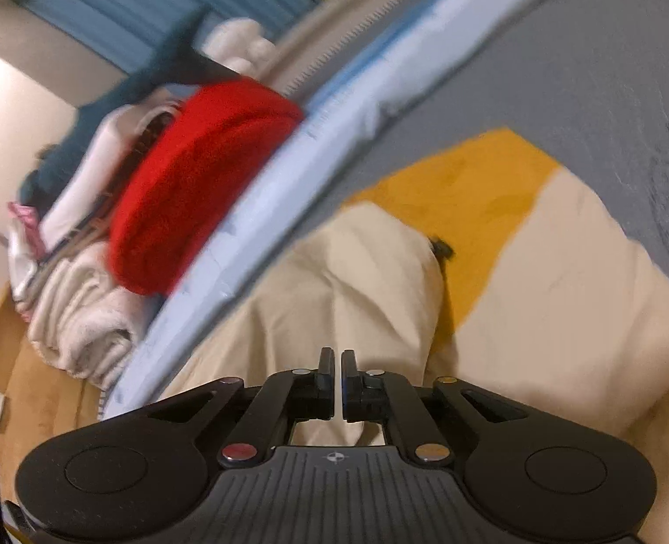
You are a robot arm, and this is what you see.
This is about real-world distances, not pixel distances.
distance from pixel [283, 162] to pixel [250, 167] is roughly 9.0 cm
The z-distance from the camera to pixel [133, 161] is 63.0 cm.
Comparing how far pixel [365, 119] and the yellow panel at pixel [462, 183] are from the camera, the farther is pixel [365, 119].
